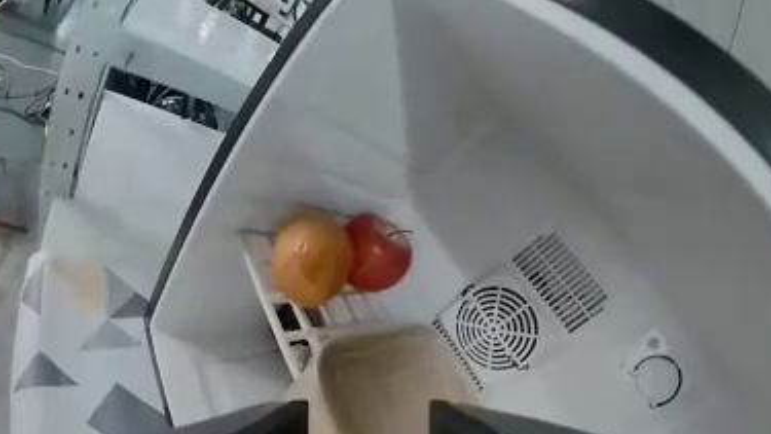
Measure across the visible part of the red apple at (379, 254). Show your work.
Physical size ≈ 7.4 cm
Opposite edges: (378, 216), (381, 290)
Apparent size = √((381 - 378)² + (290 - 216)²) = 74 px
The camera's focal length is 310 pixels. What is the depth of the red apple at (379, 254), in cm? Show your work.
Depth = focal length × physical size / apparent size = 310 × 7.4 / 74 = 31.0 cm
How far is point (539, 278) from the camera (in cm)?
26.5
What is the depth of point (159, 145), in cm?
74.6
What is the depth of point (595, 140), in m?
0.14
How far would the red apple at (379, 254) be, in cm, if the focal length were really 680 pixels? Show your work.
Depth = focal length × physical size / apparent size = 680 × 7.4 / 74 = 68.0 cm
